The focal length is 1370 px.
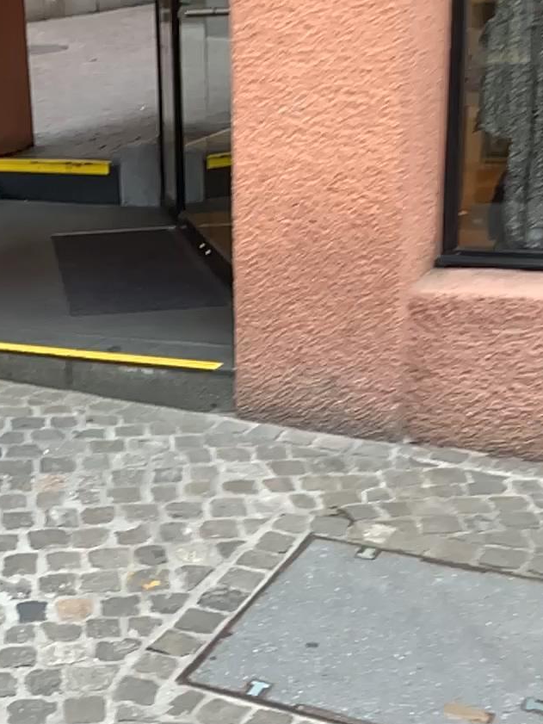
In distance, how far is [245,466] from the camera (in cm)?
369

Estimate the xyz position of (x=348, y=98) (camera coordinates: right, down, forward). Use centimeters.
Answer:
(20, -69, 375)

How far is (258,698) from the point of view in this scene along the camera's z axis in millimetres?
2651

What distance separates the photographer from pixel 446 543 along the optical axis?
3295mm

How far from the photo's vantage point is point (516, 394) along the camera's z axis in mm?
3732

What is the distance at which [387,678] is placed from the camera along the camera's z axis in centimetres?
272

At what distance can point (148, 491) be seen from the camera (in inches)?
140

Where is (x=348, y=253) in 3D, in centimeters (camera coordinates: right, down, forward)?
(21, -29, 381)

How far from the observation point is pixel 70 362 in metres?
4.36

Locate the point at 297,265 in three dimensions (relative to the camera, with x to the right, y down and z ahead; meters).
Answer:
(0.07, -0.26, 3.83)

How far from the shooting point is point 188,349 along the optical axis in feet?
14.3

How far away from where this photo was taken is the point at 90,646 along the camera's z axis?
2.83 m
